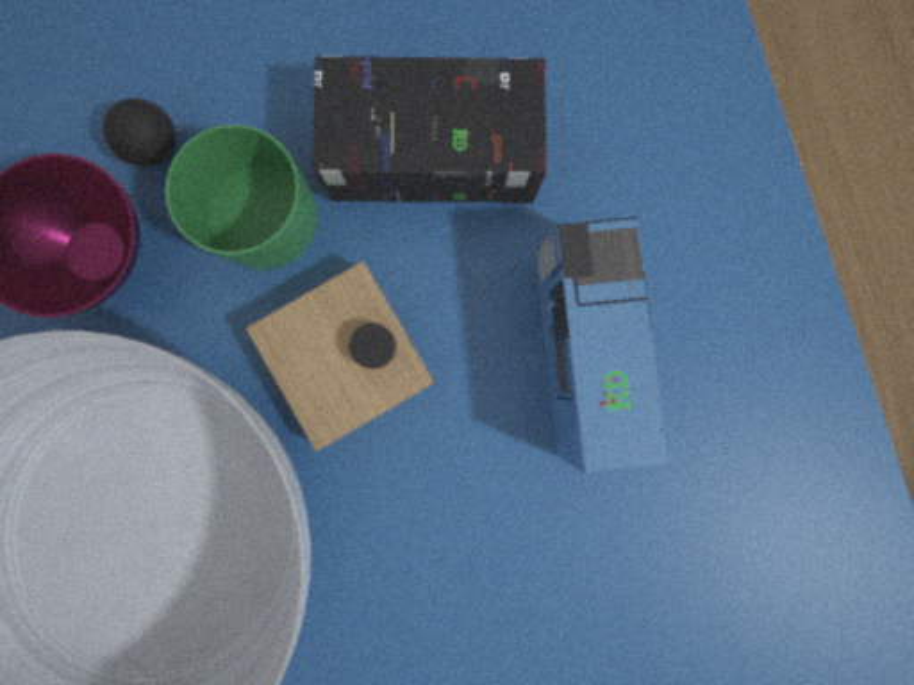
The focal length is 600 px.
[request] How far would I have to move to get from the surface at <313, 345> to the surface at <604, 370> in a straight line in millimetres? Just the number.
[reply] 165
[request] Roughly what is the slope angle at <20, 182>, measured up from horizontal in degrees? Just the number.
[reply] 69
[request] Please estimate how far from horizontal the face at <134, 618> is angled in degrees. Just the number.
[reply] 0
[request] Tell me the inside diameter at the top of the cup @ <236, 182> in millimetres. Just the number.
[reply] 70
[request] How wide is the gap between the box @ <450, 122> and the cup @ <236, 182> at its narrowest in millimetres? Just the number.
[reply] 8
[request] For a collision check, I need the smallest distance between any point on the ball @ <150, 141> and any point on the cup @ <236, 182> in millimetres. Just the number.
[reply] 29
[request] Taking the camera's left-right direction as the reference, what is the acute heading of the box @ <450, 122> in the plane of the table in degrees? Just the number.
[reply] 0
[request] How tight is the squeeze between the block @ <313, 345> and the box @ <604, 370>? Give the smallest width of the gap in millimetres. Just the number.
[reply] 72
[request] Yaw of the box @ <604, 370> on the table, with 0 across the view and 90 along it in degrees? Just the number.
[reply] 84
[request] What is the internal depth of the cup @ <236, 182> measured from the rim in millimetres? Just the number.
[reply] 51
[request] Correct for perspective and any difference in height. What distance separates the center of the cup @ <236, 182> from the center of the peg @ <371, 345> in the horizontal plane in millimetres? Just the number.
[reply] 114
